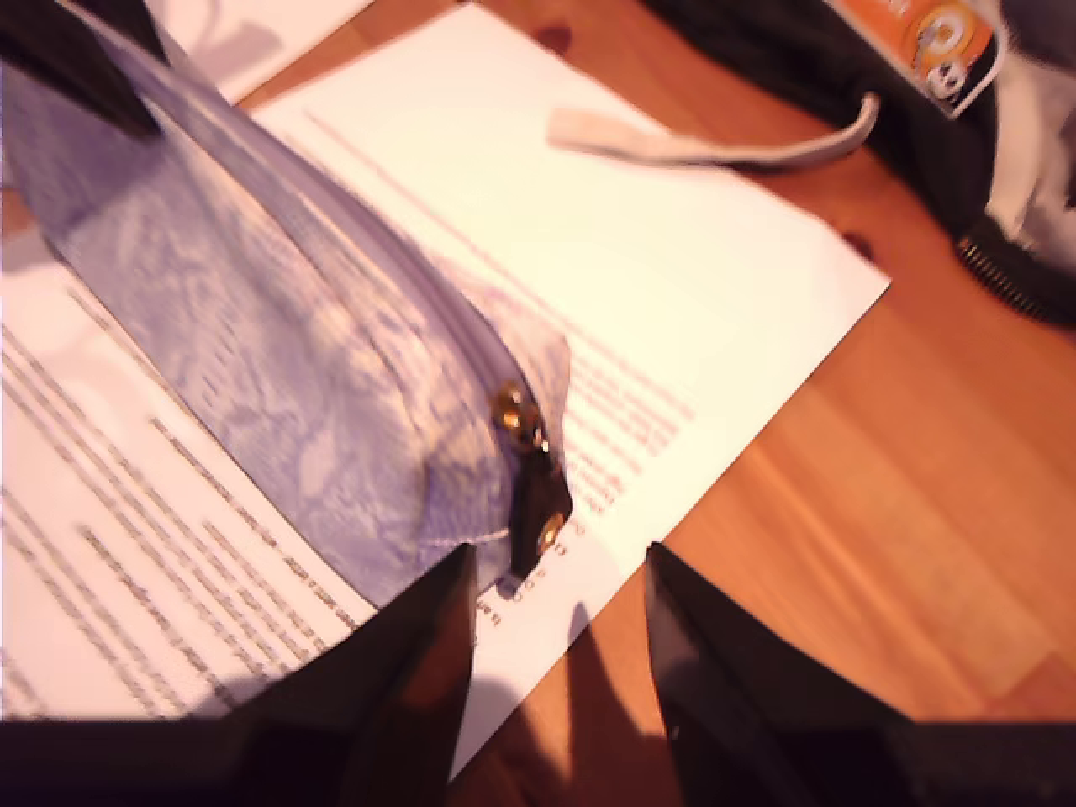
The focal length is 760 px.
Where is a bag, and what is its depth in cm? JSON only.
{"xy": [382, 390], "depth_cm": 13.5}
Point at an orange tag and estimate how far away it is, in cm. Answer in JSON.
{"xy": [938, 42], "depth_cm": 31.6}
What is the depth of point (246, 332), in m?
0.169
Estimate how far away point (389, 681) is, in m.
0.086
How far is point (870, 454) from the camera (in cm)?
22.9
